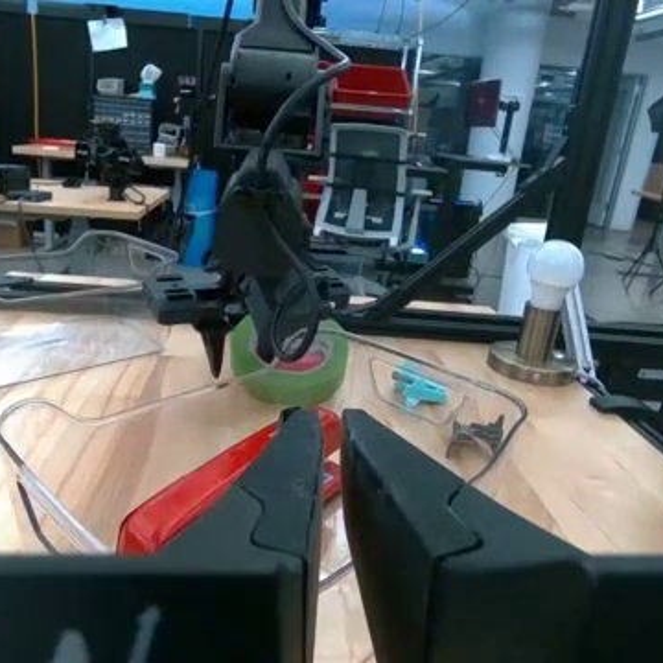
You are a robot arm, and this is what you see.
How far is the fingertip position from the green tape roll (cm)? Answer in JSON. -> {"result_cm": 43.1}
